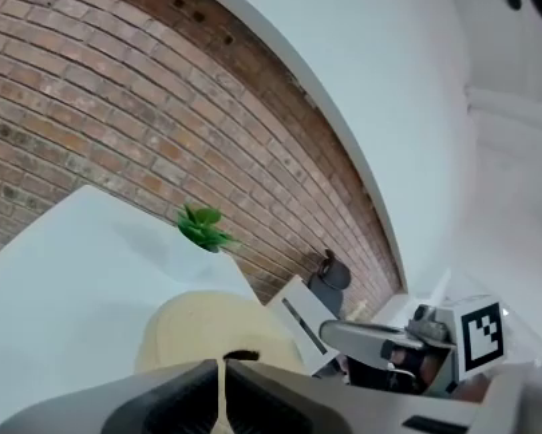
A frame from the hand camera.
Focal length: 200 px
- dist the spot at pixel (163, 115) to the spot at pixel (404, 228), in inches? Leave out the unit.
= 62.6
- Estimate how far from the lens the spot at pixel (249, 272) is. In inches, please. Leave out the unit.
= 38.4
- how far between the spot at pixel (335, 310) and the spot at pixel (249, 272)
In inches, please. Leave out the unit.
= 22.1
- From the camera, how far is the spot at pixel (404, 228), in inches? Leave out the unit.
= 55.9
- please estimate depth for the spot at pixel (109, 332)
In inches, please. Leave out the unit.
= 6.5
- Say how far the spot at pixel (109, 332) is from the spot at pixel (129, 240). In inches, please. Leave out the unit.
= 10.6
